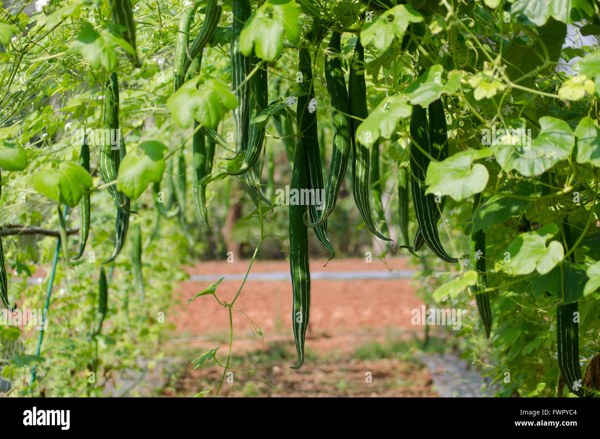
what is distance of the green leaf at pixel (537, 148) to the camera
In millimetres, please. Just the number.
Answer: 1125
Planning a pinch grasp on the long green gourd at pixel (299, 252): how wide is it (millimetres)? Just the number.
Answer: 29
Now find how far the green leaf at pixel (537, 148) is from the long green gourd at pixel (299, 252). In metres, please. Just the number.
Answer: 0.465
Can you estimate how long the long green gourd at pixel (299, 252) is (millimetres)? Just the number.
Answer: 468
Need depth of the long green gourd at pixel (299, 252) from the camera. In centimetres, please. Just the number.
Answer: 139.2
